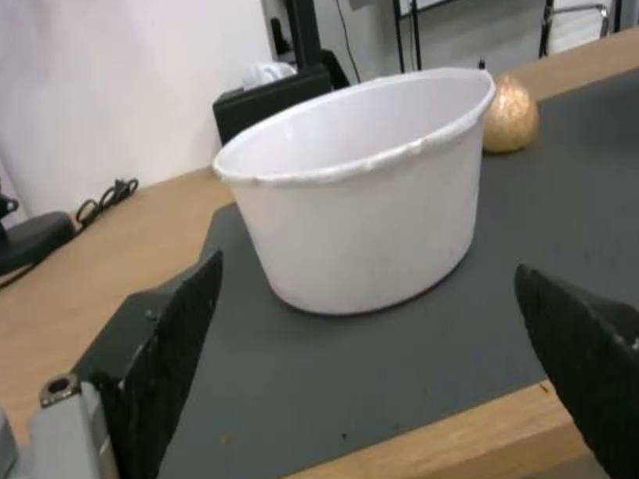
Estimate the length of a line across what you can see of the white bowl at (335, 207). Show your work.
Physical span ≈ 16.7 cm
Edge pixels: (253, 238), (481, 154)
Apparent span = √((481 − 253)² + (238 − 154)²) = 243 px
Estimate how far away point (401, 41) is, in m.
2.710
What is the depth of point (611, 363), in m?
0.082
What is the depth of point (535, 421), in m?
0.187
